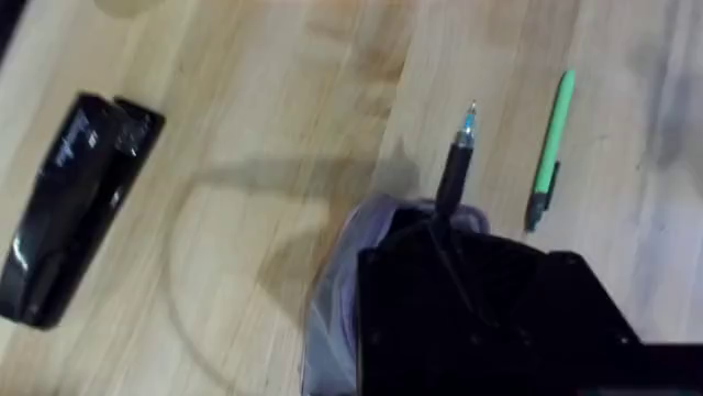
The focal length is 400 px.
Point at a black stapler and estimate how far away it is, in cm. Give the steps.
Pixel: (71, 209)
Endpoints: (33, 191), (108, 229)
Apparent span = sqrt((108 - 33)^2 + (229 - 191)^2) = 84 px
Physical span ≈ 6.1 cm
Distance from the camera = focal length * physical span / apparent span = 400 * 6.1 / 84 = 29.0 cm
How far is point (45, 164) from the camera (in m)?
0.26
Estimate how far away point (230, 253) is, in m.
0.32
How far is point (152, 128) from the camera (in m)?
0.31
